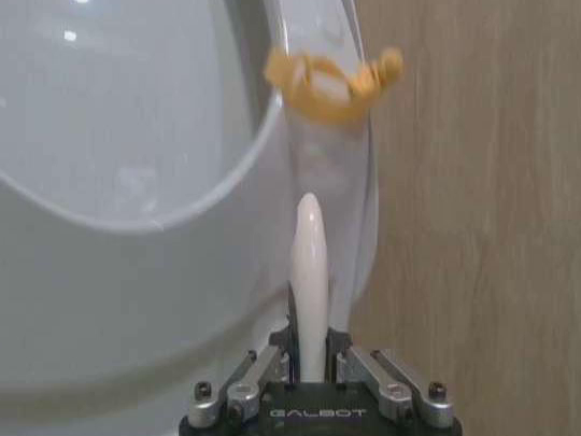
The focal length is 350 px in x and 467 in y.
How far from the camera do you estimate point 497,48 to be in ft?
1.430

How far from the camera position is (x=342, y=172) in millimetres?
232

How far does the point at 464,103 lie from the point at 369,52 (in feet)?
0.602

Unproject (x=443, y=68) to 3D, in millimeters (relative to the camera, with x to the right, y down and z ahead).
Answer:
(215, -156, 487)

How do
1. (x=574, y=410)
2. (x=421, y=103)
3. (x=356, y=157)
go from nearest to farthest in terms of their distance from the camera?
(x=356, y=157)
(x=574, y=410)
(x=421, y=103)

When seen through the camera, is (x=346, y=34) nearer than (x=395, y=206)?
Yes

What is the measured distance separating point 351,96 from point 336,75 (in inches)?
0.53

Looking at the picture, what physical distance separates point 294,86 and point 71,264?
132 mm

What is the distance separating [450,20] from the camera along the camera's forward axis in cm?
48.4

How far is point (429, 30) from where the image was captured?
507 millimetres

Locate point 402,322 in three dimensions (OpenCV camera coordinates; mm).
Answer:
(170, 119, 517)

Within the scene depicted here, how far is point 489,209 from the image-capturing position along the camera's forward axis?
433 millimetres

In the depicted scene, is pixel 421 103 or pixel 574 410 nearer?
pixel 574 410

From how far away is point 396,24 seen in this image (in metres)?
0.550

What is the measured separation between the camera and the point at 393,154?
0.542m

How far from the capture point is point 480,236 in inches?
17.29

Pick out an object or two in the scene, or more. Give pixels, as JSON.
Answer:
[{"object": "toilet brush handle", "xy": [308, 278]}]

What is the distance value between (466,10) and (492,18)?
1.49 inches
